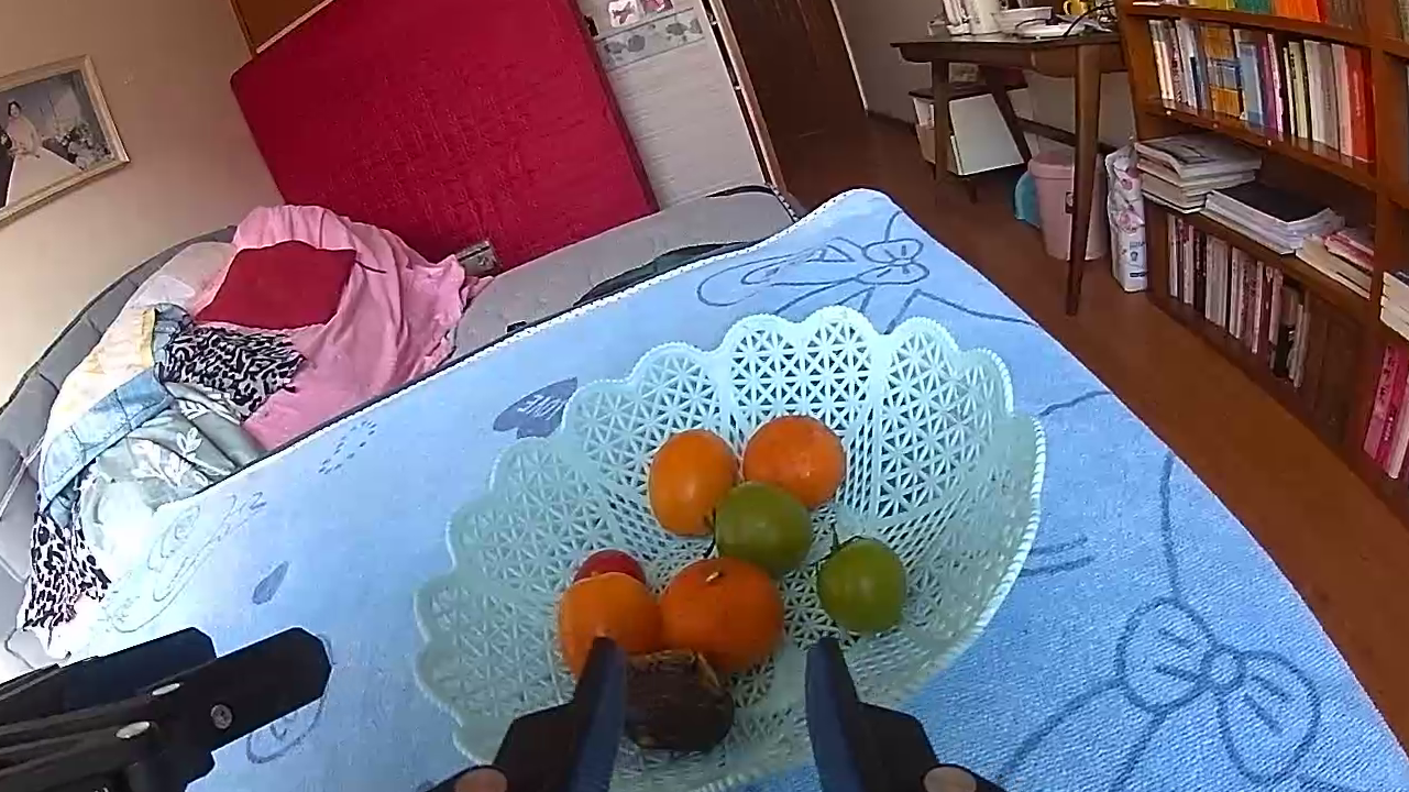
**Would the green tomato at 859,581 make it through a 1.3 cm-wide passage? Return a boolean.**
False

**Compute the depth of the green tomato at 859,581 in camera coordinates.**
Around 20.1 cm

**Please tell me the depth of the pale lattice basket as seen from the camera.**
Around 22.8 cm

